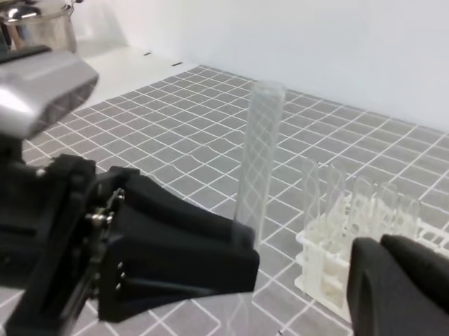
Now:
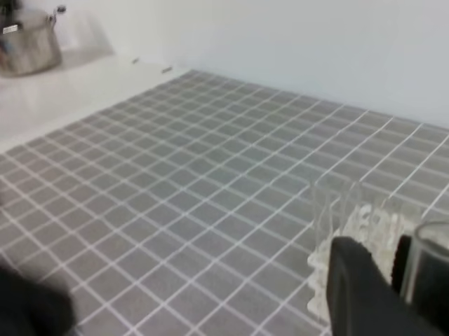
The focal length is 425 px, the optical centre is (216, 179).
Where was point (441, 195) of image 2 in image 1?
[429, 190]
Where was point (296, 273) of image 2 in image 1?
[286, 253]
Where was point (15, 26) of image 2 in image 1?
[34, 14]
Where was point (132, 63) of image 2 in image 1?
[145, 55]
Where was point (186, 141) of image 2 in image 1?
[191, 131]
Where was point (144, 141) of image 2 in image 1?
[152, 129]
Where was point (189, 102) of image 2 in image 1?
[197, 95]
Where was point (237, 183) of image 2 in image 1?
[238, 171]
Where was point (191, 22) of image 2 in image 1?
[202, 19]
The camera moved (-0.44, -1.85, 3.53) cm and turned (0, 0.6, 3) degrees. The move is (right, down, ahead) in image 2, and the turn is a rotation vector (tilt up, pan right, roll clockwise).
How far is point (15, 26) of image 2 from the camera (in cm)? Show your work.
Same point in image 1: (34, 14)
Lens distortion: small
Without the rotation = (34, 14) rotated by (0, -0.6, -3) degrees = (20, 23)
Disparity in x = 20 − 15 = 5 px, too small to triangulate
Depth by eye ≈ 108.8 cm
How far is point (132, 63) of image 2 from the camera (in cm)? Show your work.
Same point in image 1: (145, 55)
Lens distortion: small
Without the rotation = (145, 55) rotated by (0, -0.6, -3) degrees = (134, 59)
Disparity in y = 59 − 63 = -4 px, too small to triangulate
Depth by eye ≈ 111.8 cm
